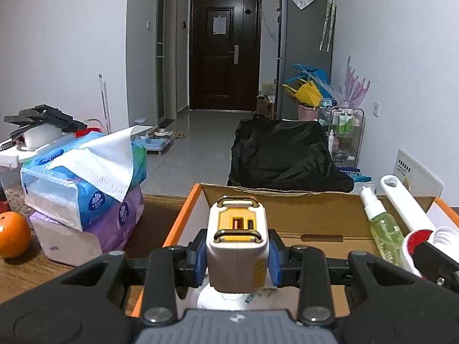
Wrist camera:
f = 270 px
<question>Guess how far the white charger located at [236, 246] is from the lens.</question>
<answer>Approximately 12.0cm.</answer>
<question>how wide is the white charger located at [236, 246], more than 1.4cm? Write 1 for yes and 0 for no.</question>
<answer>1</answer>
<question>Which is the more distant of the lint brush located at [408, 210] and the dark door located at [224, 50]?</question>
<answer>The dark door.</answer>
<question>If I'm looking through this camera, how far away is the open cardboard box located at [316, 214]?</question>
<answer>Approximately 32.6cm.</answer>
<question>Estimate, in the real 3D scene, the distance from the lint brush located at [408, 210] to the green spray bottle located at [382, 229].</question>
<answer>Approximately 3.9cm.</answer>
